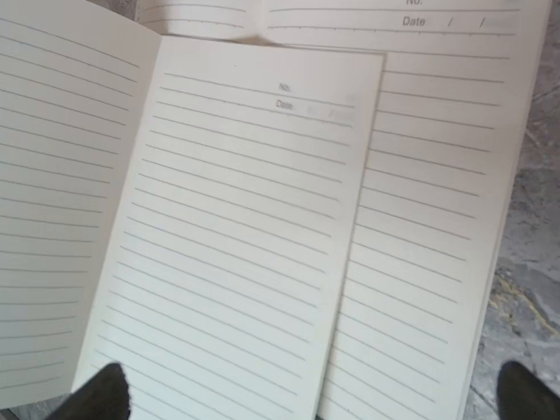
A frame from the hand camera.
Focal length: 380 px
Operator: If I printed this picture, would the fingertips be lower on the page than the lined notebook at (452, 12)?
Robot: Yes
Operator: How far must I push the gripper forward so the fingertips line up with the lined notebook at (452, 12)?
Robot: ~104 millimetres
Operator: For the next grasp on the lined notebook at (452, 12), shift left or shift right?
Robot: Right
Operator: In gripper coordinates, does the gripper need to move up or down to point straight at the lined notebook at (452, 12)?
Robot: Up
